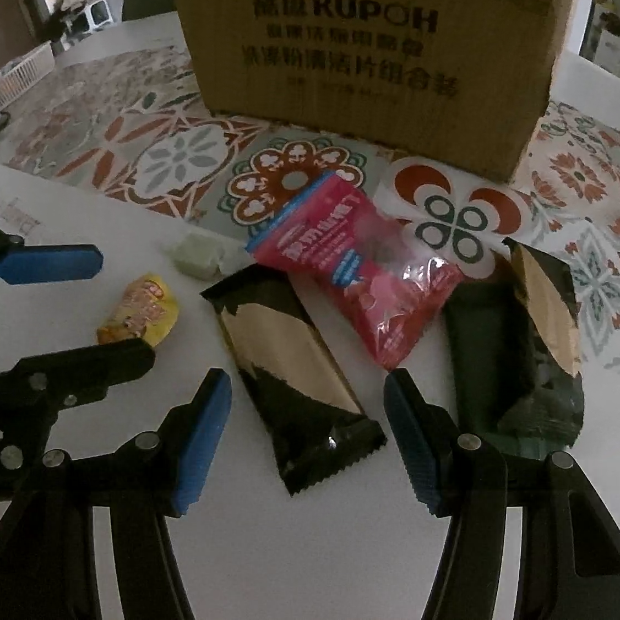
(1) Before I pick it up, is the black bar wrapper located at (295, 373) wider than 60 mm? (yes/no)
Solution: No
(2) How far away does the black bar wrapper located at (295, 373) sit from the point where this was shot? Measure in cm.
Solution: 12.0
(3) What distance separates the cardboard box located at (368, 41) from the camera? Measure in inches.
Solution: 5.5
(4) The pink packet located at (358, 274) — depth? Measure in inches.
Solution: 4.9
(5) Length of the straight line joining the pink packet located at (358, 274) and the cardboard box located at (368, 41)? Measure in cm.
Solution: 12.1
